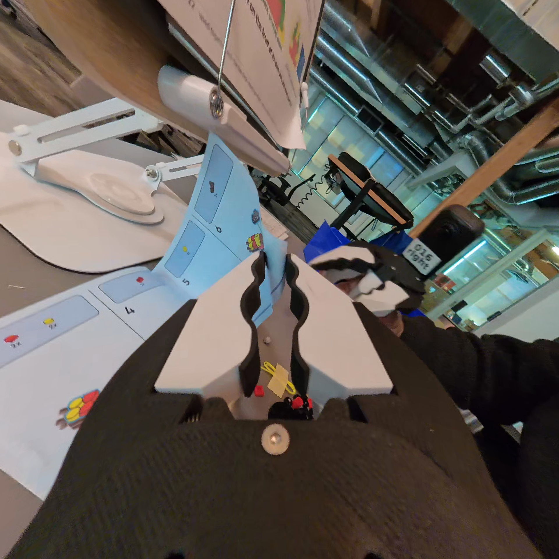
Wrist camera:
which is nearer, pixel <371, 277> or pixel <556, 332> pixel <371, 277>
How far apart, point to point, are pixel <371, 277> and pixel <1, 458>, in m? 0.295
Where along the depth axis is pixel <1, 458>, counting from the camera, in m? 0.085
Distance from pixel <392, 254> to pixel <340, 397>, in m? 0.269
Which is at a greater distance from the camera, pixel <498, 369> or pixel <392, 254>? pixel <498, 369>
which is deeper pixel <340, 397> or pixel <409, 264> pixel <409, 264>
